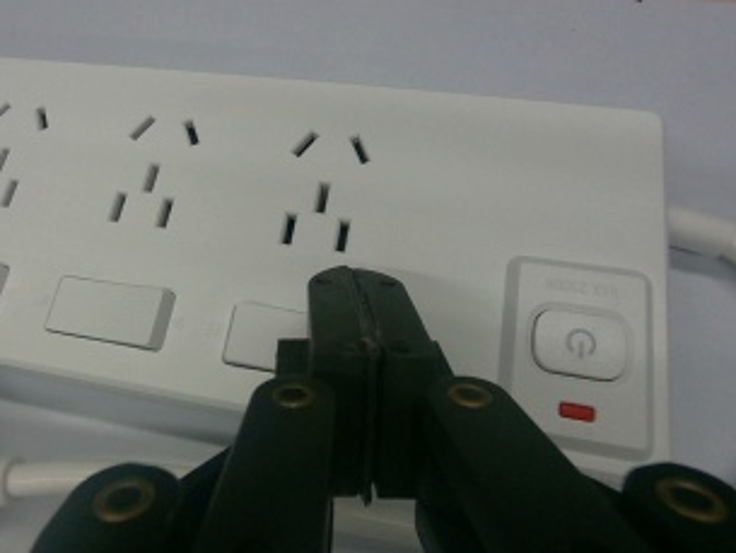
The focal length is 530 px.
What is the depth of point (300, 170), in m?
0.13
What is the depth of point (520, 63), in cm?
16.0
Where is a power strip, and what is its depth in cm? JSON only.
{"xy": [83, 218], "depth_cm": 13.0}
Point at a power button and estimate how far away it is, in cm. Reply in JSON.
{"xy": [577, 336], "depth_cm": 10.6}
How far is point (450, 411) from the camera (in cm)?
6.7
